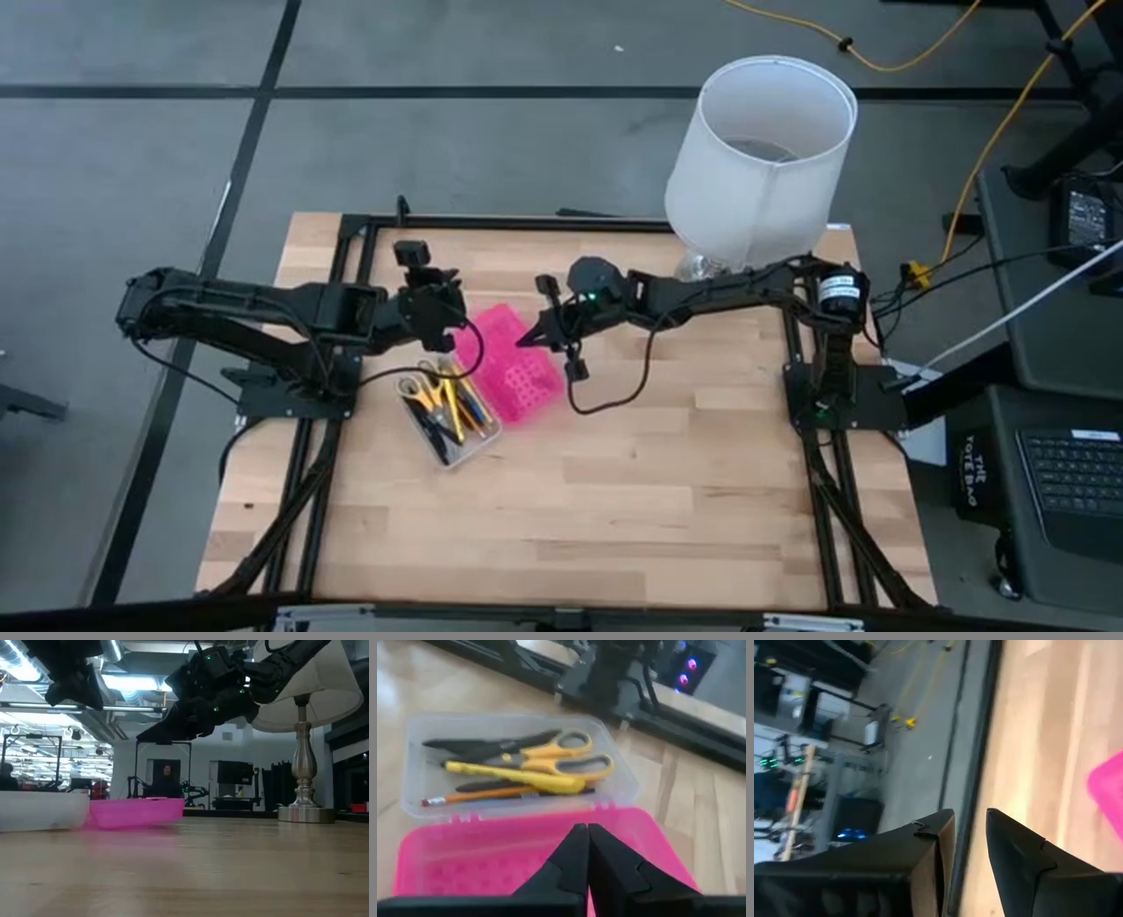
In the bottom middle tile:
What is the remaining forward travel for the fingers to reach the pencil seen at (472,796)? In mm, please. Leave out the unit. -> 161
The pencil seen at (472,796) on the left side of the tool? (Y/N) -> Y
